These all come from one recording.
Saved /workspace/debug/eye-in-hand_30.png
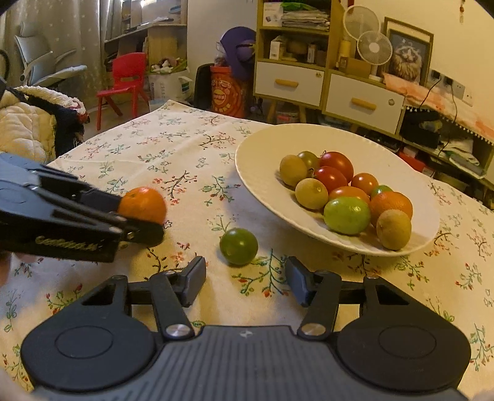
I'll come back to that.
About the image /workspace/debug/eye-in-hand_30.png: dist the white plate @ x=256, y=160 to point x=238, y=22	60.0 in
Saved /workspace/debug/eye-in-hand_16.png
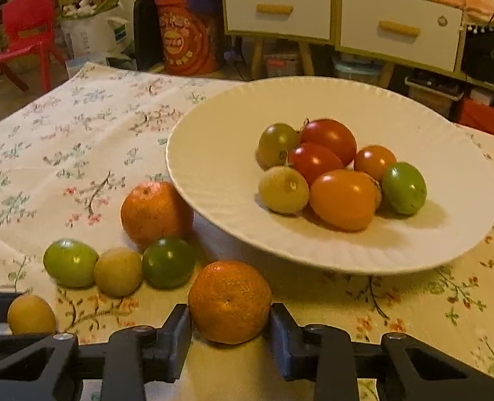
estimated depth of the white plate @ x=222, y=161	9.2 in
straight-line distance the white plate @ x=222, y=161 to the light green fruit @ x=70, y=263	4.5 in
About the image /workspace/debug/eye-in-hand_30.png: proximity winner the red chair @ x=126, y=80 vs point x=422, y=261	point x=422, y=261
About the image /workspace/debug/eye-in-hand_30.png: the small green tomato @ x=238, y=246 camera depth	6.2 in
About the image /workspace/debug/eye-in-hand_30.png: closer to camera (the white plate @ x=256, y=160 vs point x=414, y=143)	the white plate @ x=256, y=160
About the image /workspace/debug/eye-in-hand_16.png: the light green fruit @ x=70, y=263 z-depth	7.1 in
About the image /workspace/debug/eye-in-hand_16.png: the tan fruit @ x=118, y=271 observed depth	6.9 in
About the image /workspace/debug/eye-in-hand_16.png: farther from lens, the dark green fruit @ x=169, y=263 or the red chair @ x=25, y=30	the red chair
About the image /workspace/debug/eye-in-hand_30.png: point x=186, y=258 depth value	6.7 in
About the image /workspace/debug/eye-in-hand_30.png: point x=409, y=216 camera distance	5.6 in
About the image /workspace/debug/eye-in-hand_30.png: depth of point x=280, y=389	1.4 in
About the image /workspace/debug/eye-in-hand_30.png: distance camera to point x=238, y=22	45.2 in
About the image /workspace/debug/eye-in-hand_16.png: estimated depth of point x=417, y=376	2.5 in
